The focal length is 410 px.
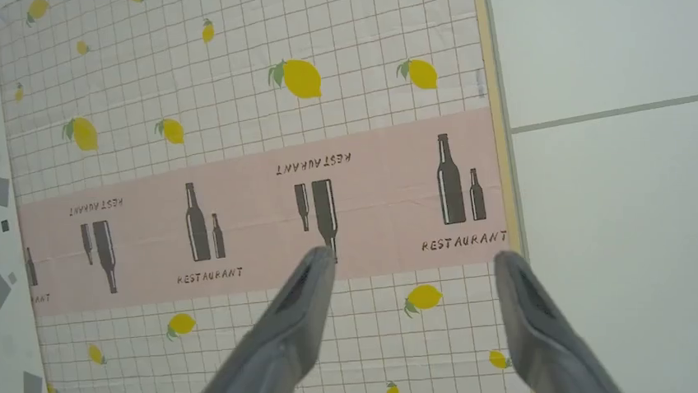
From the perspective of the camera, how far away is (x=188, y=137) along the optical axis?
992mm

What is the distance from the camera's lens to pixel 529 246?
909 millimetres

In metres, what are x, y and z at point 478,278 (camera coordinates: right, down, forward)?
(0.259, 0.162, 0.782)

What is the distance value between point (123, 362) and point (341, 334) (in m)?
0.59

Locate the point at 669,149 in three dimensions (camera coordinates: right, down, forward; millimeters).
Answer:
(701, -106, 816)

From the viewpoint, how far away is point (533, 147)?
910 millimetres

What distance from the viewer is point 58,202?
111.4cm

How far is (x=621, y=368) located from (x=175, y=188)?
1.11 meters

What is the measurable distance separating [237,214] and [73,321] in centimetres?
55.8

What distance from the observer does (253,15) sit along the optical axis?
946 mm

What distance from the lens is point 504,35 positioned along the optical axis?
912 millimetres

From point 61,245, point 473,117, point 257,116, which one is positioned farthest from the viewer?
point 61,245

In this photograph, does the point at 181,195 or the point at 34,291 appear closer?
the point at 181,195

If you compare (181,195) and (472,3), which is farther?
(181,195)

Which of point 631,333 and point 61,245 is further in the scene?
point 61,245

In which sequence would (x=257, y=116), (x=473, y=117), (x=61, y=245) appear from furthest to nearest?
(x=61, y=245) > (x=257, y=116) > (x=473, y=117)

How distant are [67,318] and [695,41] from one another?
5.356 ft

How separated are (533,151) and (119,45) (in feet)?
3.32

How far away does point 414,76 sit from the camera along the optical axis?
834mm

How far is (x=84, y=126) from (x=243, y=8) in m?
0.50

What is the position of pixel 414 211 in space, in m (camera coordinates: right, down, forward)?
(0.136, 0.031, 0.830)

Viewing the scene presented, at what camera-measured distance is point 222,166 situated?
3.165ft

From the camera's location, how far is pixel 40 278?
113.9 cm
